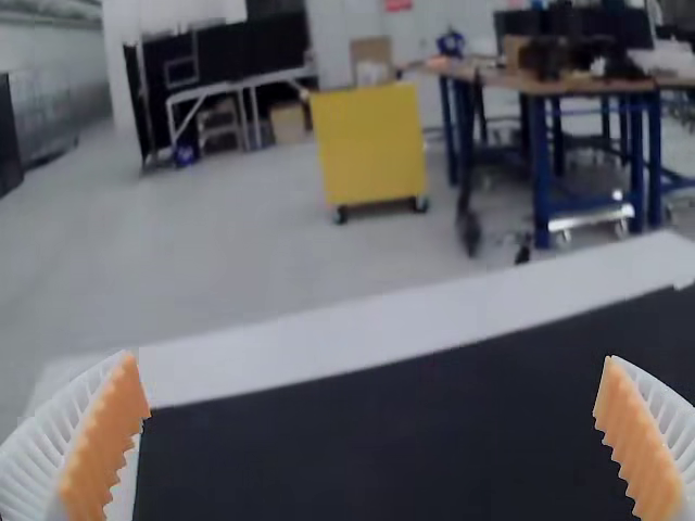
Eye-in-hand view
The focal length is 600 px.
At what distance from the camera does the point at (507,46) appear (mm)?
3398 mm from the camera.
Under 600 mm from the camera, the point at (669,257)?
No
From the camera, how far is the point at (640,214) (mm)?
3387 mm from the camera.
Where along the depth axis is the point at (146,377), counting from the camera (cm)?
Close to 93.2 cm.
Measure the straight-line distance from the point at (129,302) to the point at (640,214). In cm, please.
Estimated: 316.1 cm.
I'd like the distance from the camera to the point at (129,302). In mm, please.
It's 3317 mm away.
